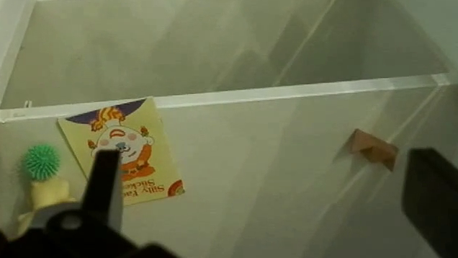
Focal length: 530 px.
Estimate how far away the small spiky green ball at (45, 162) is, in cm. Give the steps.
Physical size: about 4.2 cm
Edge pixels: (22, 162), (60, 162)
Size in the image = 60 - 22 = 38 px
Depth = focal length * physical size / size in the image = 530 * 4.2 / 38 = 58.6 cm
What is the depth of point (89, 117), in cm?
56.2
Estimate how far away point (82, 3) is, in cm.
78.8
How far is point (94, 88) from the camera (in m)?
0.878
